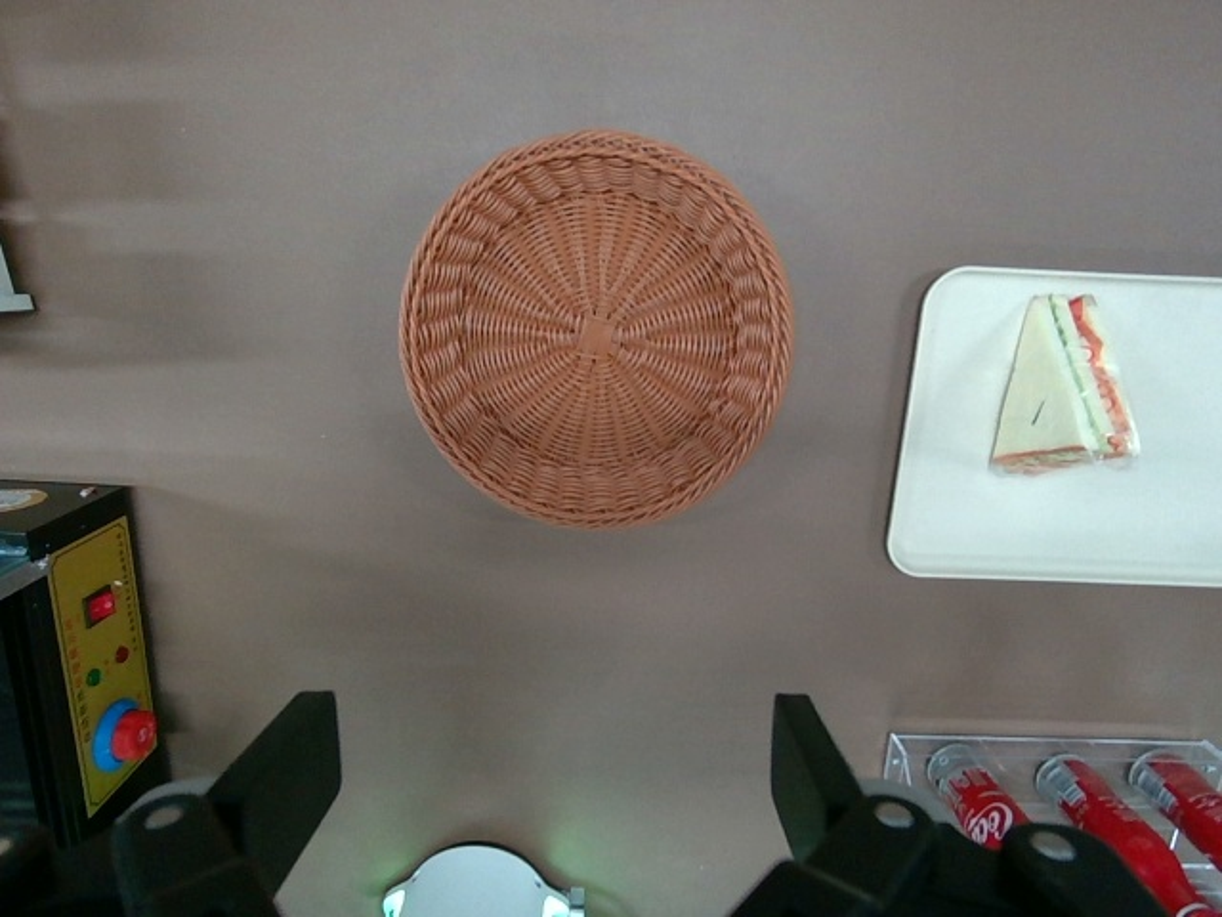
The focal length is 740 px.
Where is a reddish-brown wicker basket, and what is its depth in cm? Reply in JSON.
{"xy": [596, 323], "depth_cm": 58.7}
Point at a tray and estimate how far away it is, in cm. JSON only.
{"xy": [1138, 524], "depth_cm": 65.3}
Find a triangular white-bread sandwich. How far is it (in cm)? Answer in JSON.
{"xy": [1066, 415], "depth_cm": 54.5}
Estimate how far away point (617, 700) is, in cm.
69.8
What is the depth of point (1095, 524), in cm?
65.2
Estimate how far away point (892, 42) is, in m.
0.550
